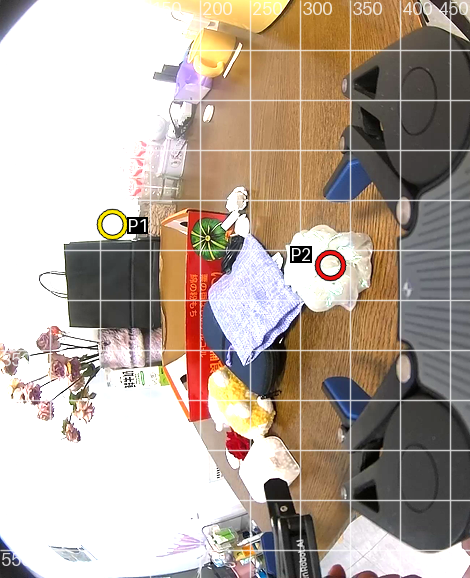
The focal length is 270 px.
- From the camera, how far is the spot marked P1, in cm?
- 73.4 cm
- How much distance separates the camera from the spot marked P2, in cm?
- 17.0 cm
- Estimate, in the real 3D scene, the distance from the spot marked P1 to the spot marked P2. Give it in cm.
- 78.2 cm
